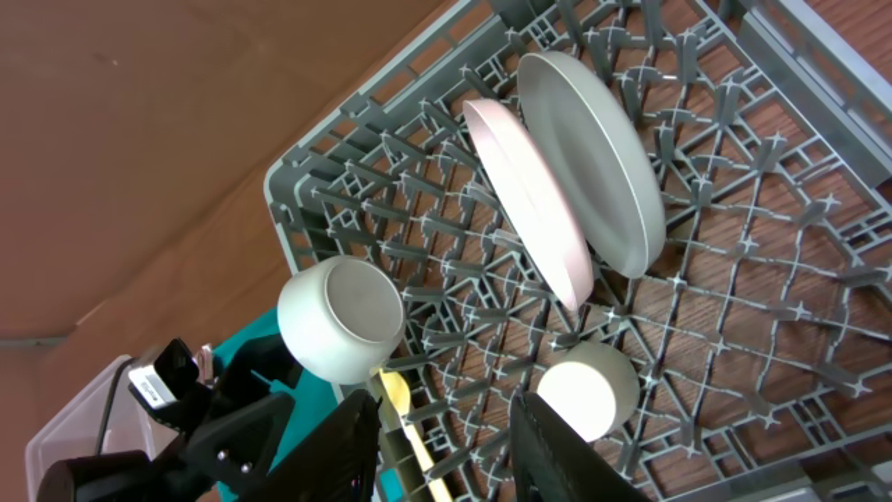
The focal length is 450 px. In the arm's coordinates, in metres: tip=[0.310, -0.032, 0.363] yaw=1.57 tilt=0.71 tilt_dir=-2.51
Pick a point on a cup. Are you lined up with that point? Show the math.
Cup: pixel (590, 388)
Going straight down, the gripper lands at: (619, 333)
Error right in the picture ≈ -0.011 m
Error up in the picture ≈ -0.035 m
Picture right, in the arm's axes = (cos(yaw), sin(yaw)) = (cos(1.57), sin(1.57)) = (0.001, 1.000)
Picture up, in the arm's axes = (-sin(yaw), cos(yaw)) = (-1.000, 0.001)
Move = error right · picture right + error up · picture up = -0.011 · (0.001, 1.000) + (-0.035) · (-1.000, 0.001) = (0.035, -0.011) m
Goal = tip + move = (0.310, -0.032) + (0.035, -0.011) = (0.345, -0.043) m
Length of the move = √(0.035² + (-0.011)²) = 0.037 m
Lined up (within 0.02 m)? 0.037 ≥ 0.02, so no
